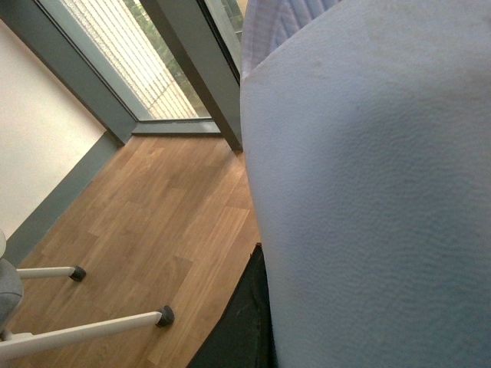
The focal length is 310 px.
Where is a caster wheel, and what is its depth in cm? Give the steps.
Pixel: (167, 314)
Endpoints: (165, 306), (165, 325)
Span in the image = 325 − 306 = 19 px
Actual span ≈ 4.7 cm
Distance = focal length × actual span ÷ span in the image = 310 × 4.7 ÷ 19 = 76.7 cm
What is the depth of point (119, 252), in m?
1.076
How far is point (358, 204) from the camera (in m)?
0.064
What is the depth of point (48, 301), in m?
1.057
